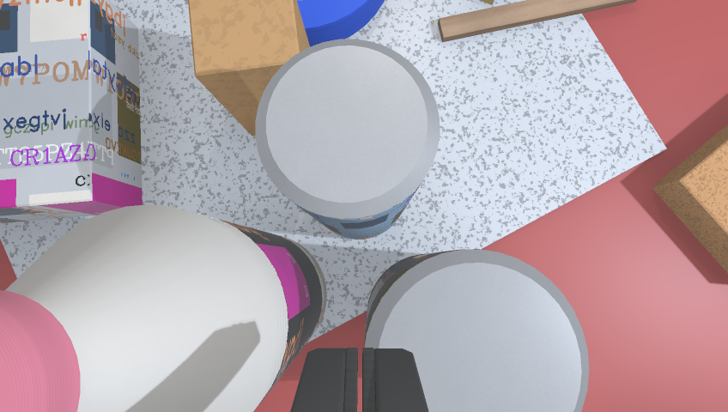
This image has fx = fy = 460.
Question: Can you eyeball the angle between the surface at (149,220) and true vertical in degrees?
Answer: 28°

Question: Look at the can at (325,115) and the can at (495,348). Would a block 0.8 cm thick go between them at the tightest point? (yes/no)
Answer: yes

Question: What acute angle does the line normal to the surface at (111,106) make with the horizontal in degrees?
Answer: 0°

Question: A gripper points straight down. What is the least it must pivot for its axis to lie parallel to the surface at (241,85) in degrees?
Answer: 0°

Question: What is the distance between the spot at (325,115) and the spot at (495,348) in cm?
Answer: 8.2 cm

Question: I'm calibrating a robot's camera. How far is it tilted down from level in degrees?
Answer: 83°

